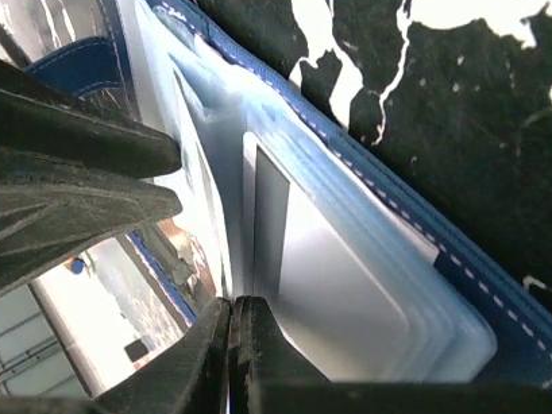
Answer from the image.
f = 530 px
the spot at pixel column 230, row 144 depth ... 12.4 cm
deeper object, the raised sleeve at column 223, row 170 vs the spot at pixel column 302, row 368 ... The raised sleeve at column 223, row 170
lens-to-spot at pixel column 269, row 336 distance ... 10.7 cm
